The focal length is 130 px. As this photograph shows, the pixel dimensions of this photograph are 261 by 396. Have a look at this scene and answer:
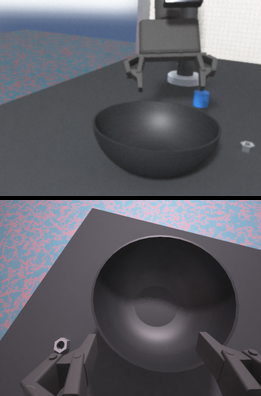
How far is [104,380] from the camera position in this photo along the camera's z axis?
18.6 cm

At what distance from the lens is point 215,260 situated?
0.169 metres

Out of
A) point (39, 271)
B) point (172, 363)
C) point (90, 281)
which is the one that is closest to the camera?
point (172, 363)

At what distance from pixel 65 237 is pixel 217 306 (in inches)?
51.28

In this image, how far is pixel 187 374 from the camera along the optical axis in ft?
0.597

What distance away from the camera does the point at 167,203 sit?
1203mm

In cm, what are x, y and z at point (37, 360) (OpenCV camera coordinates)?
(-14.4, 9.6, 20.2)

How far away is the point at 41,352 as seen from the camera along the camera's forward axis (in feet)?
0.672

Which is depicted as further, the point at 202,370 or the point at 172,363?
the point at 202,370

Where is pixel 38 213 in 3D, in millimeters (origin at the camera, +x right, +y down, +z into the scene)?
(-895, -820, 1273)

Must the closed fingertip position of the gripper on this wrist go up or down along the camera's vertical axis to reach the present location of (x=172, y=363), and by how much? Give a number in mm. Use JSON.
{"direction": "down", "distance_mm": 34}

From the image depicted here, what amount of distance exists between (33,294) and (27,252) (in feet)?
3.873

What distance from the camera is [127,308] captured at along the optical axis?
213 millimetres

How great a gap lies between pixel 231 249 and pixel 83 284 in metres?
0.284

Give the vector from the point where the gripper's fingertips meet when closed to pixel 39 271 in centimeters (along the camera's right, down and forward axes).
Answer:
(-73.9, -25.1, 93.2)

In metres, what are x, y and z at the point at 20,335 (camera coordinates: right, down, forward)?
(-0.181, 0.061, 0.217)

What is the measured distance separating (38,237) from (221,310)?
1481mm

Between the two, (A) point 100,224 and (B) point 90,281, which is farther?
(A) point 100,224

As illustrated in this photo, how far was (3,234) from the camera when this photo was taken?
1.211 m

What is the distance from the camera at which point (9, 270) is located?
1068mm

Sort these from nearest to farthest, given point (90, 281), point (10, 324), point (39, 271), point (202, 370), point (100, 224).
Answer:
point (202, 370)
point (90, 281)
point (100, 224)
point (10, 324)
point (39, 271)

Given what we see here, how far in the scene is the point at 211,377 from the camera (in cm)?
17.9

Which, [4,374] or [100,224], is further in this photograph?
[100,224]

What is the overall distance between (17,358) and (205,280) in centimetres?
31.0

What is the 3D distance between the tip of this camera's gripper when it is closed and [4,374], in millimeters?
235

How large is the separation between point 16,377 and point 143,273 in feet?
0.827

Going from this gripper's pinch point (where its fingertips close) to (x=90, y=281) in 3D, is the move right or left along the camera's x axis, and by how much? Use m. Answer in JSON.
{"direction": "left", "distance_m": 0.088}
